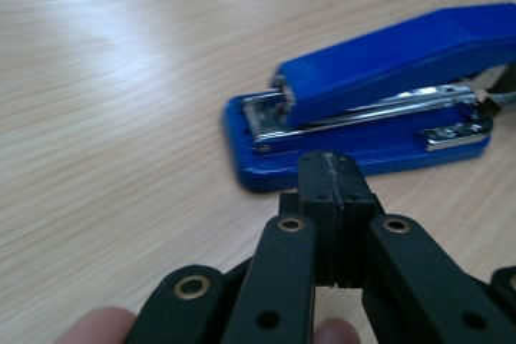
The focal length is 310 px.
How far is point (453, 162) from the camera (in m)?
0.157
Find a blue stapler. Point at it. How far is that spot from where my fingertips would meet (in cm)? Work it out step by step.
Where the fingertips would meet: pixel (319, 192), depth ~ 11.4 cm
Blue stapler: pixel (373, 99), depth ~ 12.3 cm
Forward = object depth - fingertip depth = 12.3 - 11.4 = 0.9 cm
Right of the fingertips ~ 2.2 cm
Down from the fingertips ~ -3.6 cm
Distance = sqrt(forward**2 + right**2 + down**2) = sqrt(0.9**2 + 2.2**2 + (-3.6)**2) = 4.3 cm
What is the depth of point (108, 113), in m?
0.141
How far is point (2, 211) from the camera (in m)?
0.108
